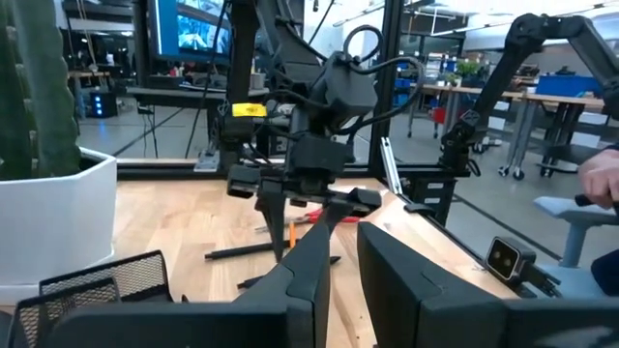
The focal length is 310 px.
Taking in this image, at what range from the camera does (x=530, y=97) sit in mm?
3340

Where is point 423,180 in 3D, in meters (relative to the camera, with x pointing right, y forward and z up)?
(0.294, 0.829, -0.008)

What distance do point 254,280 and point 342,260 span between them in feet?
0.42

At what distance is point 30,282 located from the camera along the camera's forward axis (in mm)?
318

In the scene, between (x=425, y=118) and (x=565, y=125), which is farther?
(x=425, y=118)

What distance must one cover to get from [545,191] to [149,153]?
4248mm

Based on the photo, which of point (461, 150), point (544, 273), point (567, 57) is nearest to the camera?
point (544, 273)

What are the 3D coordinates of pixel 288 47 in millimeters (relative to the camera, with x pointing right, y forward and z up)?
(-32, 431, 179)

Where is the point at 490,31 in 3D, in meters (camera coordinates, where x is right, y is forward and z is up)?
(2.728, 4.729, 2.226)

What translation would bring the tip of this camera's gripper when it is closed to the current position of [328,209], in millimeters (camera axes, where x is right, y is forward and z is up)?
(9, 250, -18)

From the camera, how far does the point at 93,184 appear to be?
32.9cm

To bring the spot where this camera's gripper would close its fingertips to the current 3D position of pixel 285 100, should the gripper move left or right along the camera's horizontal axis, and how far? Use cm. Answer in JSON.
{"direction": "left", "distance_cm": 4.3}

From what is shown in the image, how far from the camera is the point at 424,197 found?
843 millimetres

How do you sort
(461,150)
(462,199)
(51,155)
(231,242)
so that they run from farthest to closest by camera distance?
(462,199), (461,150), (231,242), (51,155)

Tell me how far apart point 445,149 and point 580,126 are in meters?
3.73

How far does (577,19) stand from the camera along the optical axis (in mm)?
617

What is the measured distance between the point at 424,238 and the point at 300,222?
0.682 ft

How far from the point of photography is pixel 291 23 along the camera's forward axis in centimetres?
45.7

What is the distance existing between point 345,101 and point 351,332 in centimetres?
23.7

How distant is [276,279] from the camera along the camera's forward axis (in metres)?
0.07

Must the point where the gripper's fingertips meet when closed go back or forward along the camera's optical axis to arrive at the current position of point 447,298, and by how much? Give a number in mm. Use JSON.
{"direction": "back", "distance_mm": 53}

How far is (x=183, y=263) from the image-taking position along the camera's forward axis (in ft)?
1.34

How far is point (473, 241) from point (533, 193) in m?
1.57

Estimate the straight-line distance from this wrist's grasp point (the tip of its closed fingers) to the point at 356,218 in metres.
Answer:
0.45

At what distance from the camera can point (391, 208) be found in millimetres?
628

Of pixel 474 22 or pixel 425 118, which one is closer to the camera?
pixel 474 22

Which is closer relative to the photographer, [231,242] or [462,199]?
[231,242]
